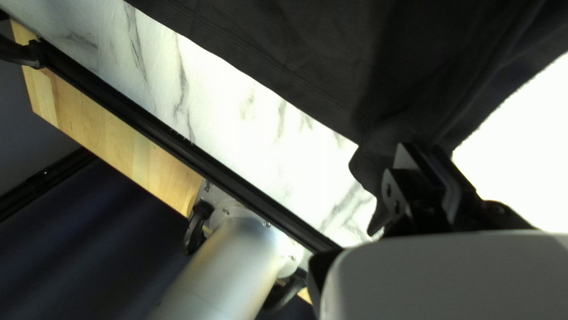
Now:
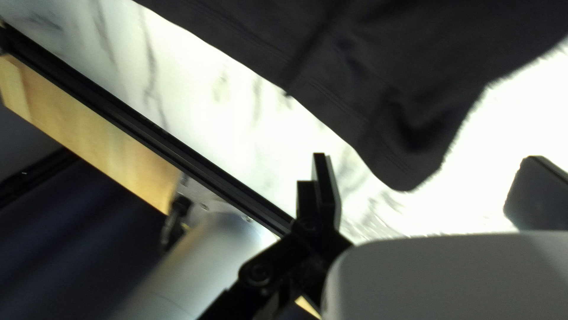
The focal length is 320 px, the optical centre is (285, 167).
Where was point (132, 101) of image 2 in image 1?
[161, 115]
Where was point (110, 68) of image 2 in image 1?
[142, 85]
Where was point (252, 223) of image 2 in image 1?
[270, 228]
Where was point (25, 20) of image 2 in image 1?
[62, 37]
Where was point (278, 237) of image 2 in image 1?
[293, 242]
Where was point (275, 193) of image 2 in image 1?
[293, 202]
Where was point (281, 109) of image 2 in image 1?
[303, 129]
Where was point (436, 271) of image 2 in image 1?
on the gripper
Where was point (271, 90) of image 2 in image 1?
[295, 111]
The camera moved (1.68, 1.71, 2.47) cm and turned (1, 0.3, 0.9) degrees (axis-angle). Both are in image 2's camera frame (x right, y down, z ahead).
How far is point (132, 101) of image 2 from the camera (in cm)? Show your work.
In image 1: (161, 115)
Lens distortion: small
With the camera's turn undone = (161, 115) rotated by (-1, -0.3, -0.9) degrees = (159, 123)
Disparity in x = 159 - 132 = 27 px
Pixels from centre = 159 - 285 = -126 px
Depth = (focal length * move right - pixels from centre * move ahead) / disparity = (320 * 1.68 - (-126) * 2.47) / 27 = (537.6 - (-311.22)) / 27 = 848.82 / 27 = 31.4 cm
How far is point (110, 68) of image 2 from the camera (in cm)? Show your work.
In image 1: (142, 85)
Lens distortion: small
With the camera's turn undone = (142, 85) rotated by (-1, -0.3, -0.9) degrees = (139, 93)
Disparity in x = 139 - 110 = 29 px
Pixels from centre = 139 - 285 = -146 px
Depth = (focal length * move right - pixels from centre * move ahead) / disparity = (320 * 1.68 - (-146) * 2.47) / 29 = (537.6 - (-360.62)) / 29 = 898.22 / 29 = 31.0 cm
